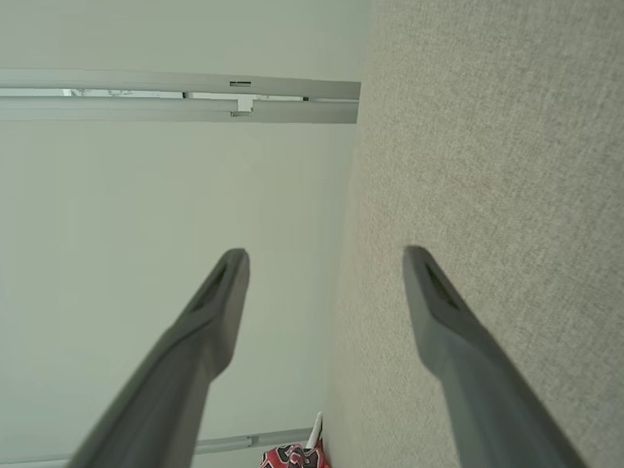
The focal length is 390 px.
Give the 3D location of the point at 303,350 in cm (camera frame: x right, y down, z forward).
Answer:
(-2.2, 30.3, 101.6)

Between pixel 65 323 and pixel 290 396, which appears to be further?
pixel 290 396

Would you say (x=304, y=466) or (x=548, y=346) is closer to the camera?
(x=548, y=346)

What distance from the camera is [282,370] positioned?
104.5 cm

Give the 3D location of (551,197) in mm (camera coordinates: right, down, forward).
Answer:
(90, -14, 145)

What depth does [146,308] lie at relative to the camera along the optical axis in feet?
2.832

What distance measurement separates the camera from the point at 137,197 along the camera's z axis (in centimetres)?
72.8

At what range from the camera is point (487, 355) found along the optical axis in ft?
0.241

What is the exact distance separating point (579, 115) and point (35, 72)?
2.428ft

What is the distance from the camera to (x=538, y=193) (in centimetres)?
15.1

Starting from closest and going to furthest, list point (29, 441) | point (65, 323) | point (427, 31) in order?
point (427, 31), point (65, 323), point (29, 441)

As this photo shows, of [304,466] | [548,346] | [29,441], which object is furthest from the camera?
[29,441]

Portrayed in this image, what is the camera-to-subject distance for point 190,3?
0.585 m

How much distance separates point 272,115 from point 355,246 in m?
0.391

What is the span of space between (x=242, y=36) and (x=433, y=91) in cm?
49.6

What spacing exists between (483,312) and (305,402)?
105.6 centimetres

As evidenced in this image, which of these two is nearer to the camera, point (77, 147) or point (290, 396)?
point (77, 147)

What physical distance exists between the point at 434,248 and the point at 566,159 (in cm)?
10.0

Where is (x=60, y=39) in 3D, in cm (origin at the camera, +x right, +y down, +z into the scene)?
(-38.8, -30.1, 58.3)

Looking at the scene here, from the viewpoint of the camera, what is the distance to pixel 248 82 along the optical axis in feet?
2.163

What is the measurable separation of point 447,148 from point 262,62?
1.710 ft

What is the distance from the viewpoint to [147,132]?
67.1 centimetres

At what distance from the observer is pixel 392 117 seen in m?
0.286
